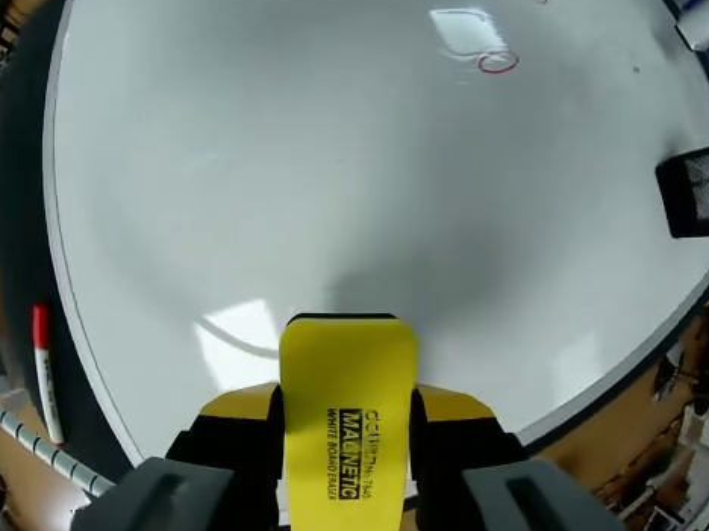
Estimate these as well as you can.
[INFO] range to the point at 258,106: 17.0 cm
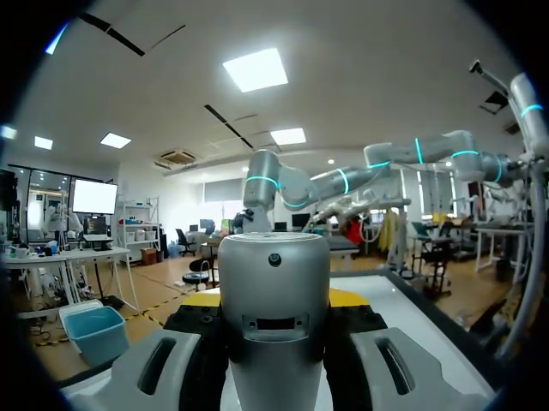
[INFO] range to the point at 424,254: 190.5 cm
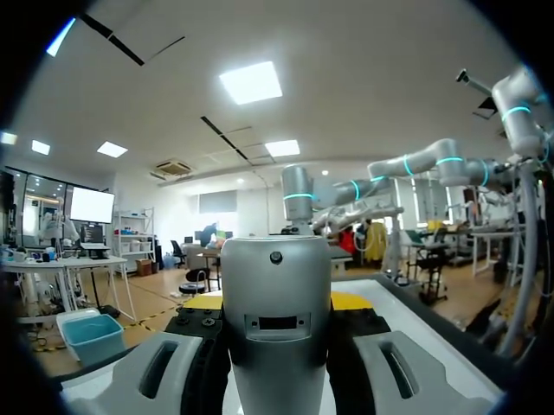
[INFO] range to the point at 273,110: 224.6 cm
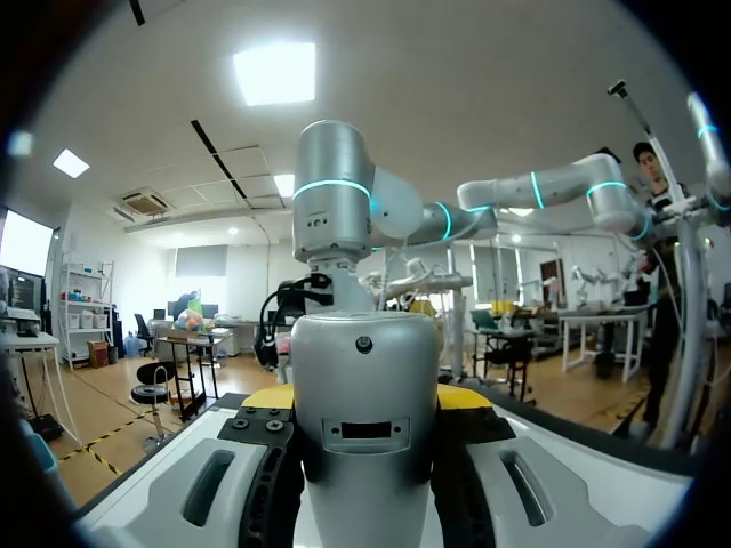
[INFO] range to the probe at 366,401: 6.7 cm
